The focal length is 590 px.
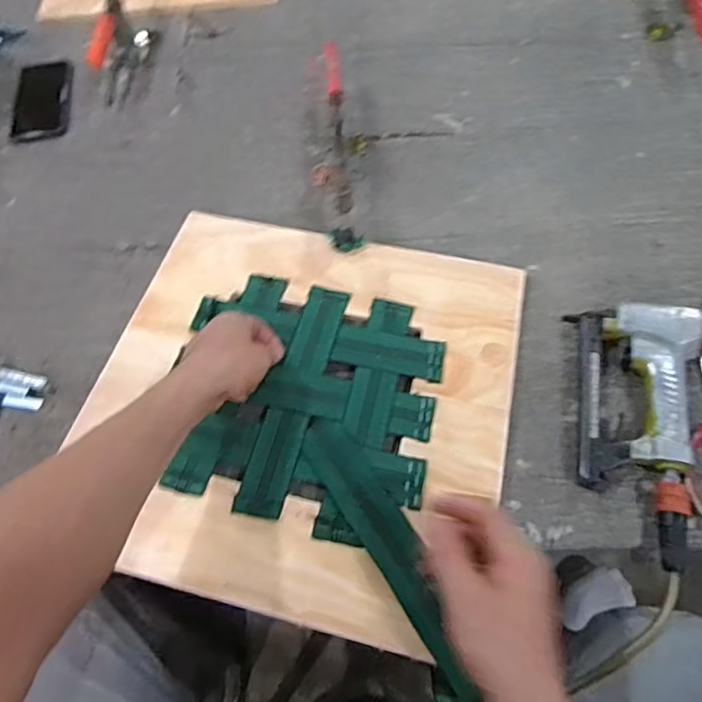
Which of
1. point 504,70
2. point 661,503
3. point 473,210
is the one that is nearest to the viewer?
point 661,503

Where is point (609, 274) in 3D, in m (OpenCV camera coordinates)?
(0.301, -0.091, 0.672)

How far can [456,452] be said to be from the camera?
579 mm

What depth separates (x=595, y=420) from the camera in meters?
0.570

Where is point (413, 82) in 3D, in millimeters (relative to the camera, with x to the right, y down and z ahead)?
(93, -390, 825)

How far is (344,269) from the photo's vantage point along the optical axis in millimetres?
681

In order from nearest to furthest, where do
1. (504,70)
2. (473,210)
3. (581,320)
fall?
(581,320) → (473,210) → (504,70)

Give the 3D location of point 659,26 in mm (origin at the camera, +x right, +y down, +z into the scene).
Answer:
(460, -483, 830)

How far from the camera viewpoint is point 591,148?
0.747 meters

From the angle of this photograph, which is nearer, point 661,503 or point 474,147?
point 661,503

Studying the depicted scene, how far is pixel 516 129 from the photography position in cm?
77.1

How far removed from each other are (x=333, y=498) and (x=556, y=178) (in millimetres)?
478

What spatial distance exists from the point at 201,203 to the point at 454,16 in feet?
1.649

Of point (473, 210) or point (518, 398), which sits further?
point (473, 210)

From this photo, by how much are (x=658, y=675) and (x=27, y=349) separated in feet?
2.295

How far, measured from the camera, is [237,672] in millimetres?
988

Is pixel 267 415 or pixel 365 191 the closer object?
pixel 267 415

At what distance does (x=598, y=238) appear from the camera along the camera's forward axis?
69.2 cm

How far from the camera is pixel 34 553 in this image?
0.362 meters

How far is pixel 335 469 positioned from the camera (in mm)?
578

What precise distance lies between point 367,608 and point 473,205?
46.8cm

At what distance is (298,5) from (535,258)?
59.6cm

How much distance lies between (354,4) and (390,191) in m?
0.395
